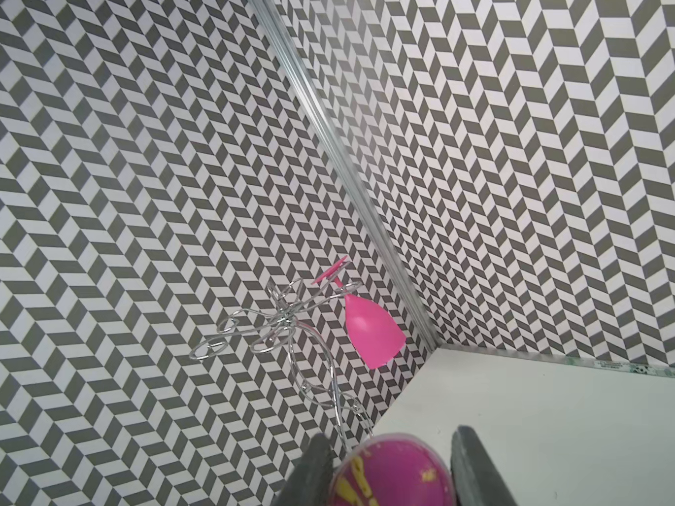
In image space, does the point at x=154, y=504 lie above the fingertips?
No.
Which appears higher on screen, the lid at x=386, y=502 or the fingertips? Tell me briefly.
The fingertips are higher in the image.
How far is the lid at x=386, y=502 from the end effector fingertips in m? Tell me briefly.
Around 0.016 m to the lid at x=386, y=502.
